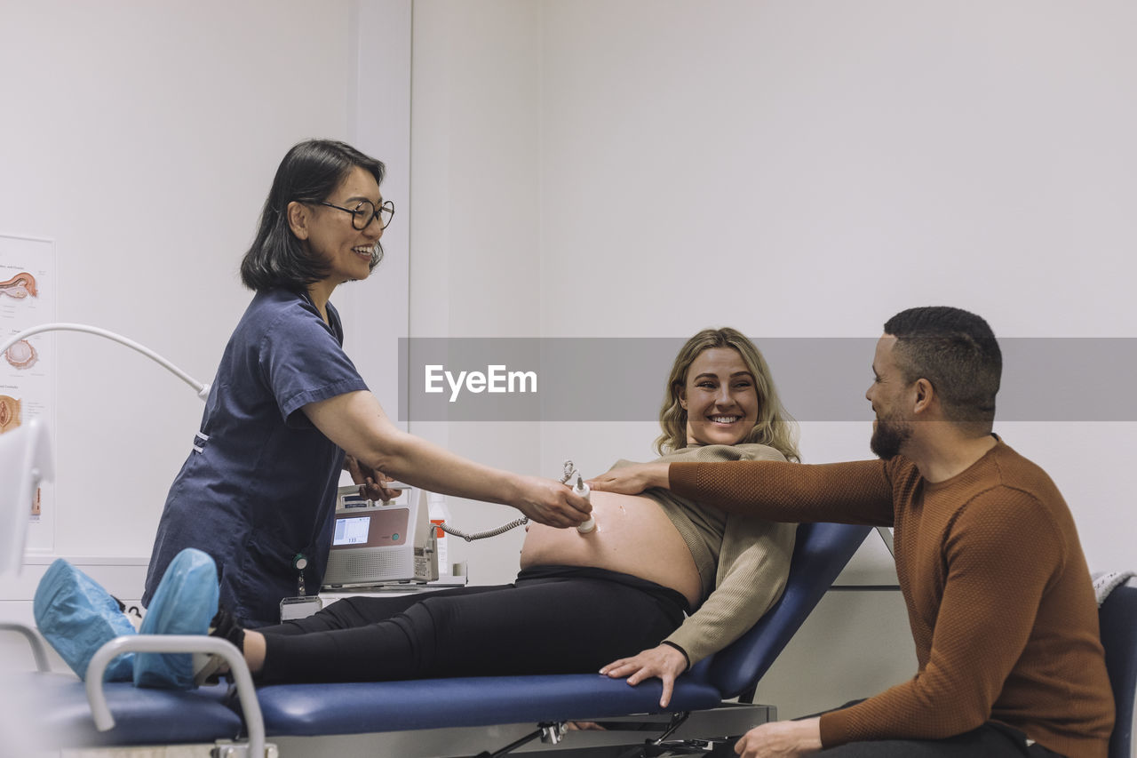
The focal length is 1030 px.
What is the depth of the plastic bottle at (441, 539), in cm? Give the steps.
Edges: (436, 493), (444, 578)
True size ≈ 23.4 cm
Size in the image = √((444 − 436)² + (578 − 493)²) = 85 px
Distance from the camera = focal length × true size / size in the image = 1030 × 23.4 / 85 = 283.6 cm
